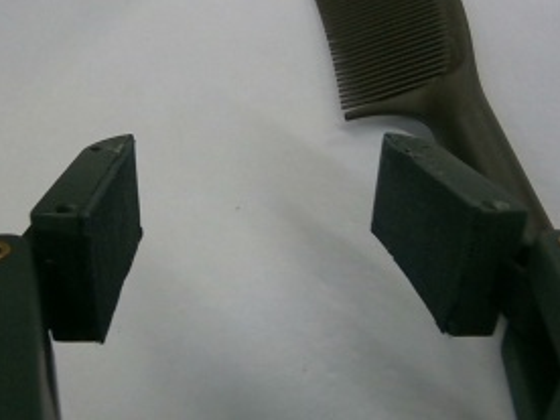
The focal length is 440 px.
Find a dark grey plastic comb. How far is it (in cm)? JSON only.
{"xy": [392, 15], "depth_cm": 17.3}
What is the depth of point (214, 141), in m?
0.179
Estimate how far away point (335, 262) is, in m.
0.144
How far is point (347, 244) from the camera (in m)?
0.146
